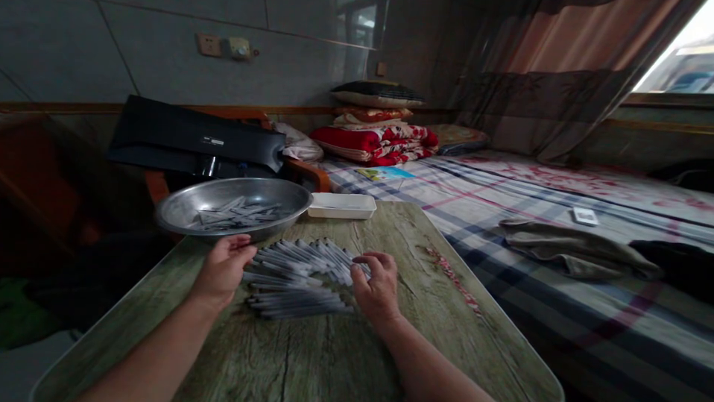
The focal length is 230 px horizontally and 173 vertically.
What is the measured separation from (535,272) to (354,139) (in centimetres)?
101.5

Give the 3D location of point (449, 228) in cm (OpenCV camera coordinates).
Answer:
(28.6, 11.8, 76.0)

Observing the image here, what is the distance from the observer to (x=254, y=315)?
1.147ft

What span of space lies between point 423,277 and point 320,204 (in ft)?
1.396

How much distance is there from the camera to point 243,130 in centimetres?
121.4

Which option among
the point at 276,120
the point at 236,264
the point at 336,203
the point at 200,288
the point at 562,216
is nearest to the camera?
the point at 200,288

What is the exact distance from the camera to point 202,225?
0.549m

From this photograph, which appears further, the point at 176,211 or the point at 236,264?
the point at 176,211

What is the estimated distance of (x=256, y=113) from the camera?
1.263 m

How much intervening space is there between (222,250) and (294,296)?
165 mm

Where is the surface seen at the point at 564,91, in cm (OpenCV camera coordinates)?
(130.8, -92.2, 168.2)

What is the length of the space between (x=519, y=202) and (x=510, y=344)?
79.2cm

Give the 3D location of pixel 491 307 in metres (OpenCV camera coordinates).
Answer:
(0.242, 0.260, 0.437)

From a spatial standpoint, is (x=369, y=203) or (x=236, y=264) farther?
(x=369, y=203)

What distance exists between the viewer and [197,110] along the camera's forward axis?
3.610 feet

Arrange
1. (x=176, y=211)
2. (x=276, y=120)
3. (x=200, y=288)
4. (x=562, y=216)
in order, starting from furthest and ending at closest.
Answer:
(x=276, y=120), (x=562, y=216), (x=176, y=211), (x=200, y=288)

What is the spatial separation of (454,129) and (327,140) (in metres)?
1.134

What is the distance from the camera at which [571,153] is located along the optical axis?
180.0 cm

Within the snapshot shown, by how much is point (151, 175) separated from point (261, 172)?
1.374ft

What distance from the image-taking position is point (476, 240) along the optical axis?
71.7 centimetres

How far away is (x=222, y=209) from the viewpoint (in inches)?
25.30

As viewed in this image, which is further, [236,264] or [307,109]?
[307,109]

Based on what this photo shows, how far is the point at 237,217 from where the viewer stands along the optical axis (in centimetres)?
55.6
